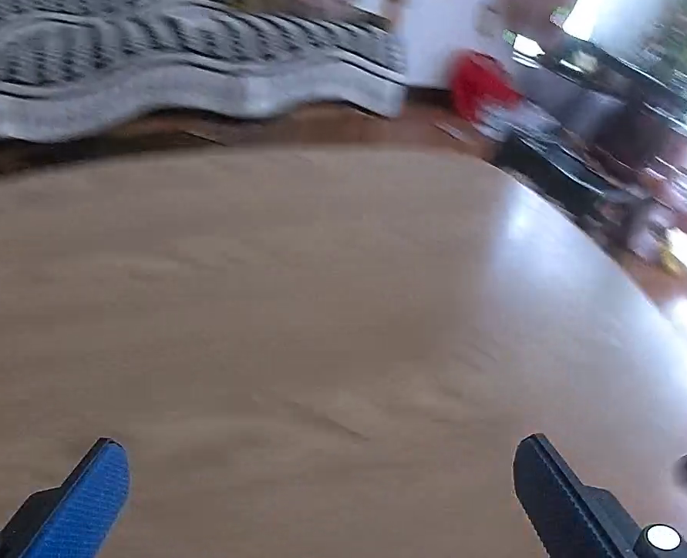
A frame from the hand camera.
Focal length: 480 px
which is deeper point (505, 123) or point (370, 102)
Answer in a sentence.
Point (505, 123) is deeper.
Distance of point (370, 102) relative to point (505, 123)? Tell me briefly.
Around 1.392 metres.
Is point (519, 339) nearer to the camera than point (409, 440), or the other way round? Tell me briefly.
Looks like point (409, 440).
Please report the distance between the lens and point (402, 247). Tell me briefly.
Looks like 0.460 metres.
